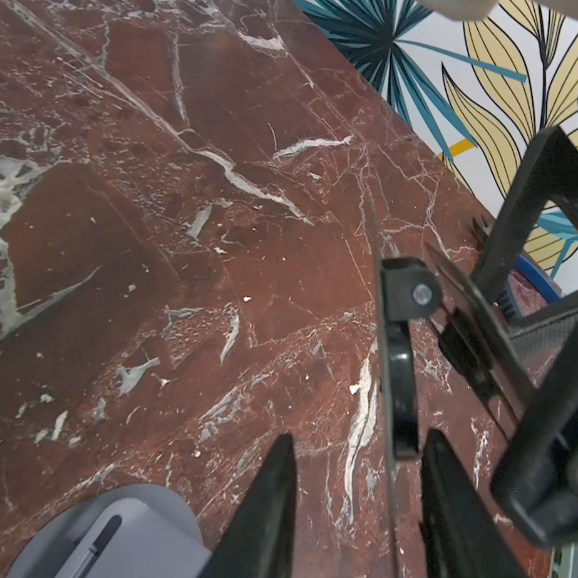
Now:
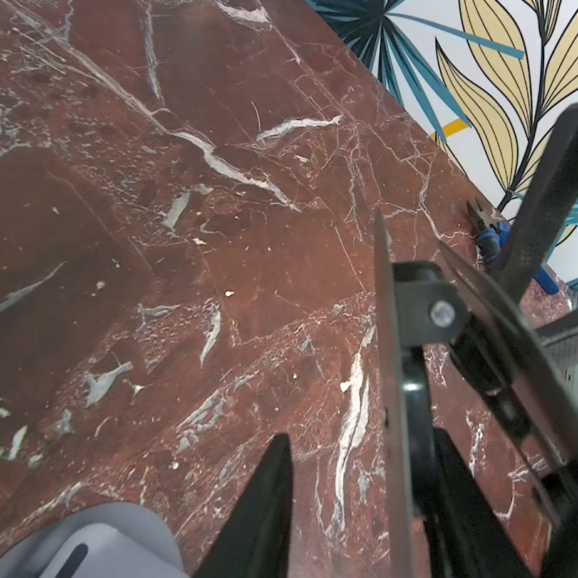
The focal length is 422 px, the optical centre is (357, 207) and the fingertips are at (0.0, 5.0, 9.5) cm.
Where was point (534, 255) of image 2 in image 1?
[508, 257]
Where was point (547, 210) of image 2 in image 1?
[517, 219]
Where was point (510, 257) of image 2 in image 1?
[487, 257]
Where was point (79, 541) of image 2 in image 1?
[114, 513]
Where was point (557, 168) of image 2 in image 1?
[525, 183]
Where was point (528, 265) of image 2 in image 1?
[503, 265]
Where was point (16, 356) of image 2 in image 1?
[59, 348]
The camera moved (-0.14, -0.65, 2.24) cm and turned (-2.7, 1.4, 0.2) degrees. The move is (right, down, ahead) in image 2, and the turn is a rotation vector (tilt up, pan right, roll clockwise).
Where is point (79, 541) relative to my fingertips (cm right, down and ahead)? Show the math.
Same point in image 1: (114, 513)
Lens distortion: small
With the camera's turn undone = (114, 513) rotated by (2.7, -1.4, -0.2) degrees = (109, 489)
Shift in y = 489 - 541 = -52 px
Pixels from centre = 489 - 207 = 282 px
Depth = (focal length · move down - pixels from centre · move ahead) / shift = (422 · (-0.65) - 282 · 2.24) / (-52) = (-274.3 - 631.68) / (-52) = -905.98 / (-52) = 17.4 cm
Right of the camera ≈ -11.5 cm
Down from the camera ≈ 12.9 cm
Offset = (right, down, depth) - fingertips = (-11.5, 12.9, 17.4) - (0.0, 5.0, 9.5) = (-11.5, 7.9, 7.9) cm
Between the fingers? no
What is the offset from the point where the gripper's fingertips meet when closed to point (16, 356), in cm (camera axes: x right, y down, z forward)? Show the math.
Same point in image 1: (59, 348)
Lens distortion: small
With the camera's turn undone = (59, 348) rotated by (2.7, -1.4, -0.2) degrees = (48, 330)
Shift in x = 48 - 16 = 32 px
Pixels from centre = 48 - 357 = -309 px
Depth = (focal length · move right - pixels from centre · move ahead) / shift = (422 · (-0.14) - (-309) · 2.24) / 32 = (-59.08 - (-692.16)) / 32 = 633.08 / 32 = 19.8 cm
Right of the camera ≈ -16.1 cm
Down from the camera ≈ 6.5 cm
Offset = (right, down, depth) - fingertips = (-16.1, 6.5, 19.8) - (0.0, 5.0, 9.5) = (-16.1, 1.5, 10.3) cm
Between the fingers? no
